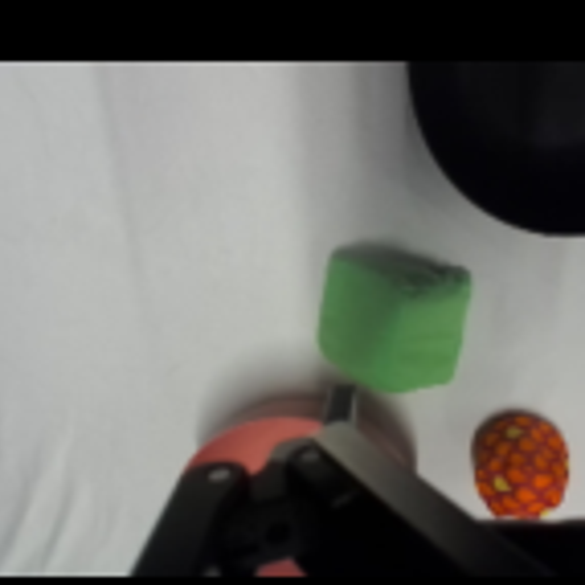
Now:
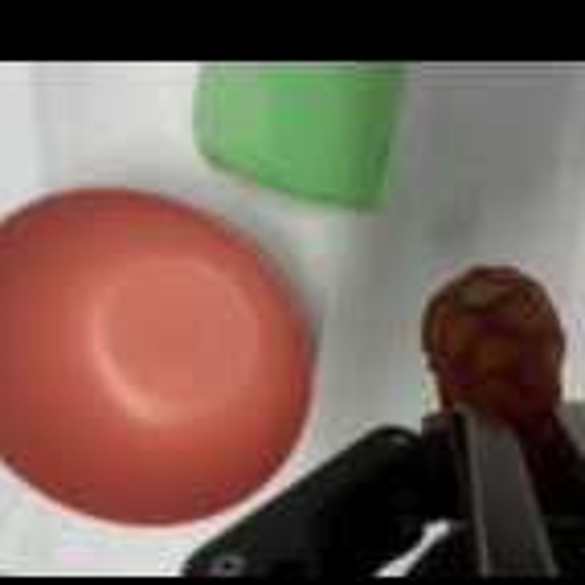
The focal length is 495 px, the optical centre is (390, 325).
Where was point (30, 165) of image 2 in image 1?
[200, 366]
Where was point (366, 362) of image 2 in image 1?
[448, 477]
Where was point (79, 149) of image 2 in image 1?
[234, 353]
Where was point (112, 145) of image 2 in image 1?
[257, 349]
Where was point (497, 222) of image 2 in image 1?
[544, 380]
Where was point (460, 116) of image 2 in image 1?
[513, 312]
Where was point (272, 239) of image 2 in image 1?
[375, 402]
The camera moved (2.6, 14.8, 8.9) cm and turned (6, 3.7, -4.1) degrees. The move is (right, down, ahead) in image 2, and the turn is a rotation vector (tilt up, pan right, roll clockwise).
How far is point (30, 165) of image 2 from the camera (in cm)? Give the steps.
Same point in image 1: (200, 366)
Lens distortion: small
Without the rotation = (200, 366) rotated by (-6, -3.7, 4.1) degrees = (155, 405)
Parallax in y = 405 - 165 = 240 px
Pixels from centre = 405 - 325 = 80 px
Depth = (focal length * move down - pixels from centre * move ahead) / parallax = (495 * 14.8 - 80 * 8.9) / 240 = (7326 - 712) / 240 = 6614 / 240 = 27.6 cm
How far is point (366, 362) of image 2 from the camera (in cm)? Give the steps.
Same point in image 1: (448, 477)
Lens distortion: small
Without the rotation = (448, 477) rotated by (-6, -3.7, 4.1) degrees = (404, 538)
Parallax in y = 538 - 362 = 176 px
Pixels from centre = 538 - 325 = 213 px
Depth = (focal length * move down - pixels from centre * move ahead) / parallax = (495 * 14.8 - 213 * 8.9) / 176 = (7326 - 1895.7) / 176 = 5430.3 / 176 = 30.9 cm
